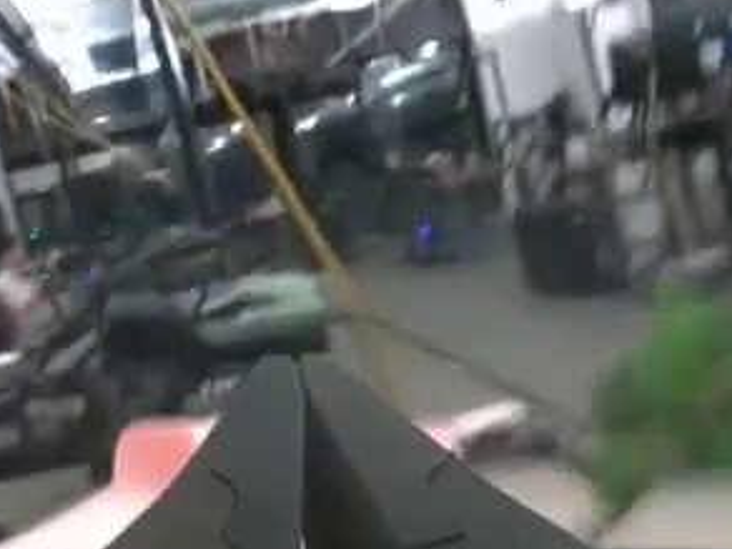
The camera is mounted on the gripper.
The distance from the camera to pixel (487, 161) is 5.91 metres.
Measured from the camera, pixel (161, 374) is 0.63 metres away.
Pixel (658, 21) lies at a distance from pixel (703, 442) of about 5.48 metres.
